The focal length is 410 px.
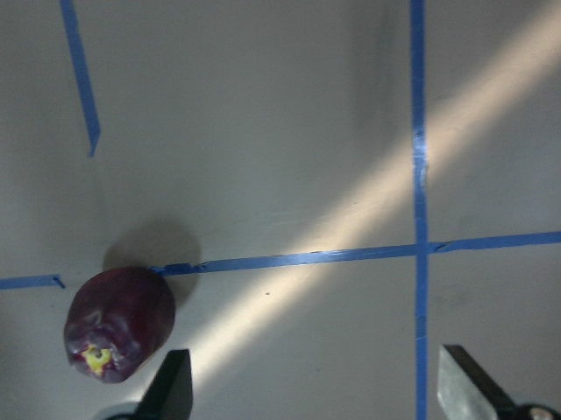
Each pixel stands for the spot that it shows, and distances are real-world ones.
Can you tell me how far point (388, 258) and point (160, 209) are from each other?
0.188 meters

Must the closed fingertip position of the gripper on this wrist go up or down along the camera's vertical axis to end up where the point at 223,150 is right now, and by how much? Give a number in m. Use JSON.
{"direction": "up", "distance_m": 0.103}

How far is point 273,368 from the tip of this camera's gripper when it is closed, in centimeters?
22.3

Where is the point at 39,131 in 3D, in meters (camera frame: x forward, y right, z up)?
(0.306, -0.183, 0.059)

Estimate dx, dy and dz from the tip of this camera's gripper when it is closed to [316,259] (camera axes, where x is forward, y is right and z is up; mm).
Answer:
(174, 16, 17)

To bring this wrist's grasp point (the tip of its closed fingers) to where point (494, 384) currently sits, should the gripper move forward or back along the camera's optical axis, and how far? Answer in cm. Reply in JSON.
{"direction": "back", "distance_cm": 4.4}

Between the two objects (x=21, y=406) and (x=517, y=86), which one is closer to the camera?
(x=517, y=86)

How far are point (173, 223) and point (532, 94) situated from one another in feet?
0.945

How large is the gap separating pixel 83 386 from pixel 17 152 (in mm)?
216

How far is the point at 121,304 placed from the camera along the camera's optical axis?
11.02 inches

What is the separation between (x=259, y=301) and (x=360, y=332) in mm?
93

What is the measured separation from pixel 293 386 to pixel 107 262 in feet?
0.646

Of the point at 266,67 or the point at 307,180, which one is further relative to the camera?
the point at 307,180

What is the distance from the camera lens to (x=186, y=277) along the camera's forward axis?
340 mm

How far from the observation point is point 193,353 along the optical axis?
1.185 feet

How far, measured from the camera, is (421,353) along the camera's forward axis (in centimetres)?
36.0

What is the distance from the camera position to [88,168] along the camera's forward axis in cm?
31.4

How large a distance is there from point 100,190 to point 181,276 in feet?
0.311

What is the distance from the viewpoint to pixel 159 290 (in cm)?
31.0

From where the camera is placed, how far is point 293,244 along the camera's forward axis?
331mm

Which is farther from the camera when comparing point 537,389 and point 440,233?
point 537,389

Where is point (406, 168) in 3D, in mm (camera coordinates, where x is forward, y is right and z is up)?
(313, 95, 32)

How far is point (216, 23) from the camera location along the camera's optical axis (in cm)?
28.4

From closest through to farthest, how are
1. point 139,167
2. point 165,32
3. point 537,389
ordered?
1. point 165,32
2. point 139,167
3. point 537,389

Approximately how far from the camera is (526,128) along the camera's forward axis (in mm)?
305

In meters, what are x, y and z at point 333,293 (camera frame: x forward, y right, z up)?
(0.343, 0.043, -0.071)

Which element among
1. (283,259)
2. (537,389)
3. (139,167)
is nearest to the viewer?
(139,167)
